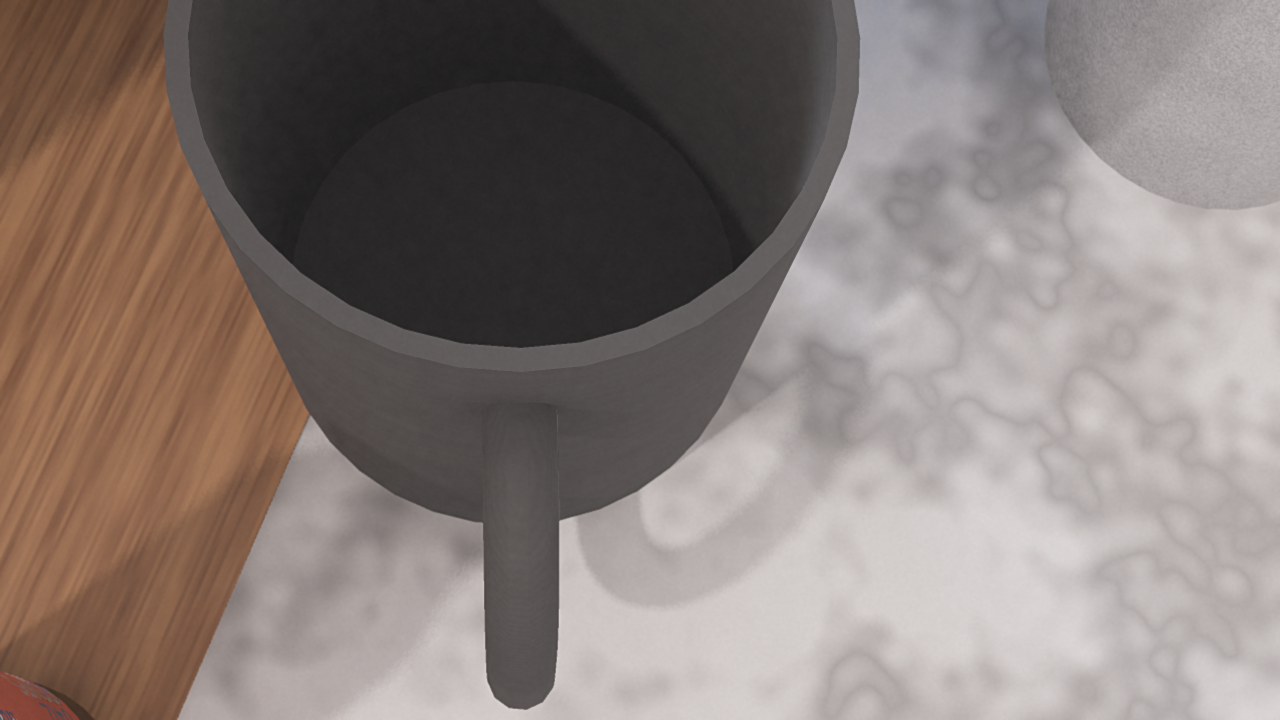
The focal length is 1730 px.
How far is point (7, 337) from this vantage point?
316mm

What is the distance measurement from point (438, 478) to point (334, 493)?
4.0cm

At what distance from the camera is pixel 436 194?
1.066 feet

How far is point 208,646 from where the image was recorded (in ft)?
1.00

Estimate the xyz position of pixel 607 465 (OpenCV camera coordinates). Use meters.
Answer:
(-0.005, 0.017, 0.276)

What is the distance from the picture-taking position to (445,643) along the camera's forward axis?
0.31 metres

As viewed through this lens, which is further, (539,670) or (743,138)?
(743,138)

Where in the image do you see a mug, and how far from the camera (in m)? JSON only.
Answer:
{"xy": [513, 237], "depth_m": 0.324}

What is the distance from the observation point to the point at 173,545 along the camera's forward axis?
0.31 meters

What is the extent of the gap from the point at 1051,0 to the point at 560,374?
18.0 cm

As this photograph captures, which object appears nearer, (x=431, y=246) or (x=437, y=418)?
(x=437, y=418)

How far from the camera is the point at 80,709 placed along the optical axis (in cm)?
29.5

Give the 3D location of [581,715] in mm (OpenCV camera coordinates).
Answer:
(-10, 63, 306)

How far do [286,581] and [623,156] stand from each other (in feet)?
0.33

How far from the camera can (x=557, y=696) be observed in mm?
307

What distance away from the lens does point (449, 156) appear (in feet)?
1.07

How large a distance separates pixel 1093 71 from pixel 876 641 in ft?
0.38

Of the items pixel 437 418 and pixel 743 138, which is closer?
pixel 437 418
